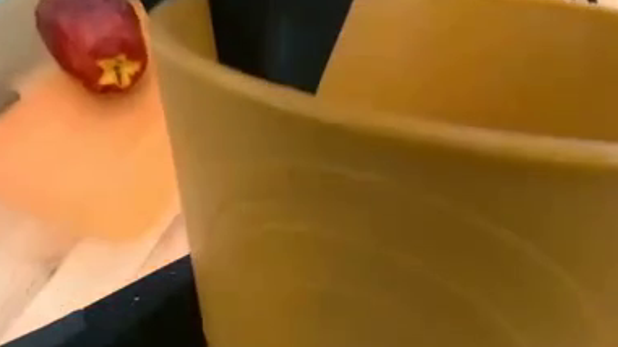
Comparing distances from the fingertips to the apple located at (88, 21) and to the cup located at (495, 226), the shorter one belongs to the cup.
